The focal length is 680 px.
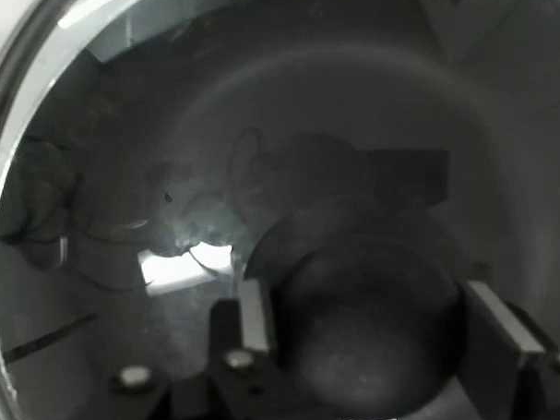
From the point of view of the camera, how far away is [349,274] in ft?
0.539

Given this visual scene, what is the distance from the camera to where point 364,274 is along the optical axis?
164mm

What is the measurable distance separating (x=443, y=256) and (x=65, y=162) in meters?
0.131

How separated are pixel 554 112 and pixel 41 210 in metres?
0.168

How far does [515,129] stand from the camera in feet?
0.686

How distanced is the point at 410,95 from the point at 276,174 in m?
0.046

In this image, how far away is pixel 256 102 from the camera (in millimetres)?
213

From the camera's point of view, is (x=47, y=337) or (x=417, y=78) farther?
(x=47, y=337)

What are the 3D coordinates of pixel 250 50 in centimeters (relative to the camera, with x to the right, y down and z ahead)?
(-0.9, -4.9, 21.2)

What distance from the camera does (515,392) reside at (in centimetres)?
13.5

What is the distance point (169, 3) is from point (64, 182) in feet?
0.230

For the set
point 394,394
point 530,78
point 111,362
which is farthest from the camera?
point 111,362

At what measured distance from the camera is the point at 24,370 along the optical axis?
0.234 metres

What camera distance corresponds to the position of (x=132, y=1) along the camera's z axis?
8.49 inches

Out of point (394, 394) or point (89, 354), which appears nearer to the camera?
point (394, 394)

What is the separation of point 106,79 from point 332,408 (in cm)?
13.1

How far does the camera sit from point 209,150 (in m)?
0.218

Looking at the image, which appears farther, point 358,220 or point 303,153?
point 303,153

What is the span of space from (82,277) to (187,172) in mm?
54

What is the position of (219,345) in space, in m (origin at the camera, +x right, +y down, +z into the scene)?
(-0.013, 0.029, 0.140)

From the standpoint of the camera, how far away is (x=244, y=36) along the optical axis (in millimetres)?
211

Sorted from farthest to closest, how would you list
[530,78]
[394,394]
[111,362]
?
1. [111,362]
2. [530,78]
3. [394,394]

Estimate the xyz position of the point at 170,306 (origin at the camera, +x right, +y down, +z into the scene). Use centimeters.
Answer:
(-3.7, 3.2, 22.5)
